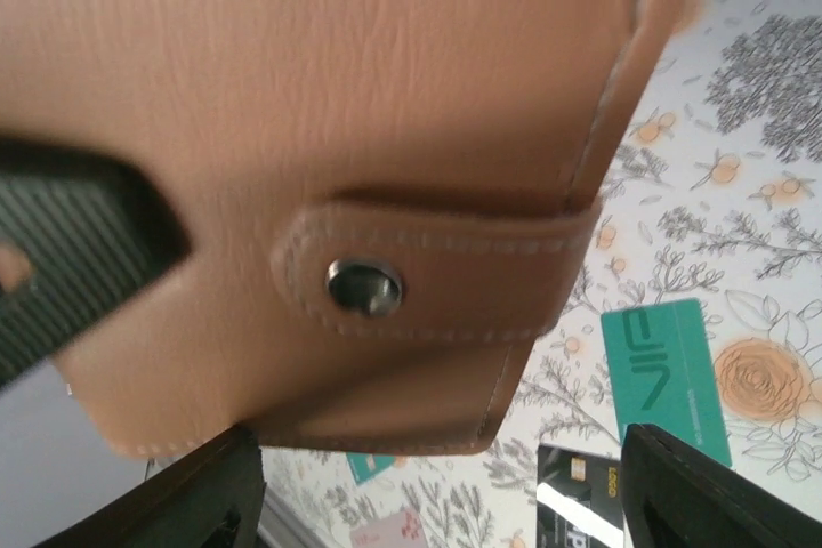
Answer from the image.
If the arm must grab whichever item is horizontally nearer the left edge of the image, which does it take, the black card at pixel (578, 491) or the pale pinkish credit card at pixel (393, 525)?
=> the pale pinkish credit card
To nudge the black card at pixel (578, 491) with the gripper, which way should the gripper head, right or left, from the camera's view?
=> right
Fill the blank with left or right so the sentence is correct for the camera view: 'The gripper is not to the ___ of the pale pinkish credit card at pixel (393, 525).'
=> left
